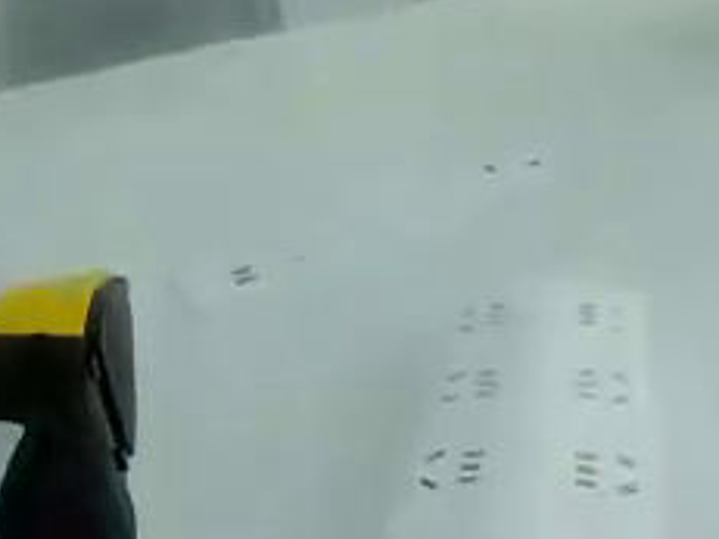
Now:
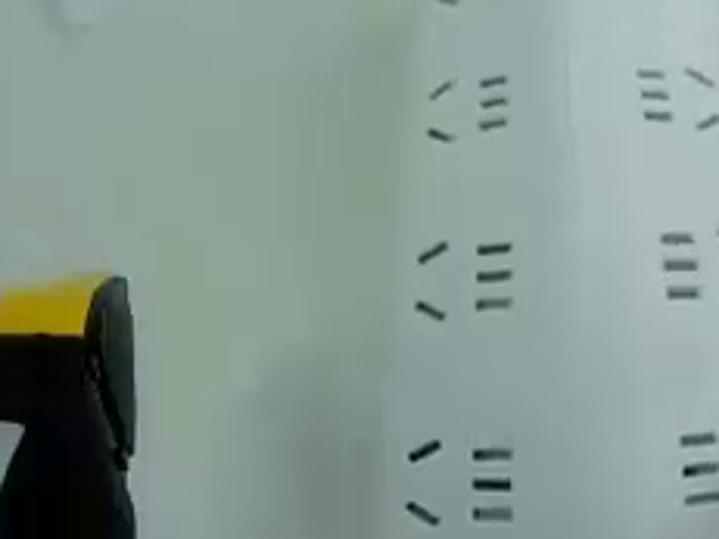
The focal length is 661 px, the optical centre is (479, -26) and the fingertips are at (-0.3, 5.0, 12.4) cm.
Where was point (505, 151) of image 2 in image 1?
[487, 407]
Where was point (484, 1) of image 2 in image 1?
[488, 329]
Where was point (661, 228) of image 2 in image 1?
[576, 450]
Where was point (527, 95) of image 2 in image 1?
[506, 380]
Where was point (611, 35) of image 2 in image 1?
[565, 351]
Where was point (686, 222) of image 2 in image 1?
[594, 449]
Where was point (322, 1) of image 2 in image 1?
[376, 327]
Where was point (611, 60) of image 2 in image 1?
[563, 364]
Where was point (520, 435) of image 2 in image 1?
out of view
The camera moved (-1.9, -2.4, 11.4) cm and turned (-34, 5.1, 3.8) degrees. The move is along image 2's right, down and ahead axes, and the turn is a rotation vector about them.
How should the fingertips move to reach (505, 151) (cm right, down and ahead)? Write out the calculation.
Match in image 1: (487, 407)
Lens distortion: too large to triangulate
Depth by eye ≈ 15.5 cm
Right of the camera = (x − centre x) × depth / focal length = (505 − 479) × 15.5 / 661 = 0.6 cm
Down from the camera = (y − centre y) × depth / focal length = (151 − (-26)) × 15.5 / 661 = 4.2 cm
From the fingertips = (right, down, depth) − fingertips = (0.6, 4.2, 15.5) − (-0.3, 5.0, 12.4) = (0.9, -0.8, 3.1) cm
Between the fingers? no
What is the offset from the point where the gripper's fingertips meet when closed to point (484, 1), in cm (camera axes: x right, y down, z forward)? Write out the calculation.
Match in image 1: (488, 329)
Lens distortion: too large to triangulate
Depth by eye ≈ 19.7 cm
Right of the camera = (x − centre x) × depth / focal length = (484 − 479) × 19.7 / 661 = 0.1 cm
Down from the camera = (y − centre y) × depth / focal length = (1 − (-26)) × 19.7 / 661 = 0.8 cm
From the fingertips = (right, down, depth) − fingertips = (0.1, 0.8, 19.7) − (-0.3, 5.0, 12.4) = (0.4, -4.2, 7.3) cm
Between the fingers? no
